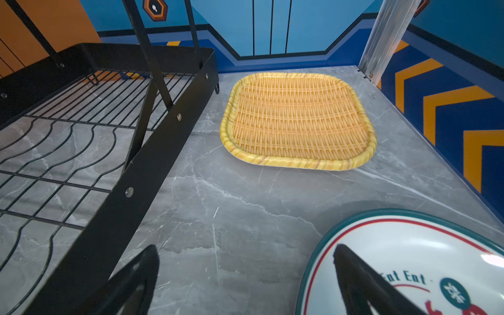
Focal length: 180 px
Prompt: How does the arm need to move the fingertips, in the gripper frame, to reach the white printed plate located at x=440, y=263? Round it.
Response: Right: 16 cm, down: 6 cm, forward: 3 cm

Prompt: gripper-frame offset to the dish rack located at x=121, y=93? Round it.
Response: Left: 25 cm, up: 3 cm, forward: 29 cm

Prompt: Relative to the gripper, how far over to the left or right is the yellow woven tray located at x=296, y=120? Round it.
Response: Right: 7 cm

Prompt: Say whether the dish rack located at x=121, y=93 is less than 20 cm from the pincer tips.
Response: No

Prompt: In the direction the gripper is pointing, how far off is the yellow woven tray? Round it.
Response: 20 cm

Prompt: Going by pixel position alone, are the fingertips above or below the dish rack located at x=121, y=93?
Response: Below

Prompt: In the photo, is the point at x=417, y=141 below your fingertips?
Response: No

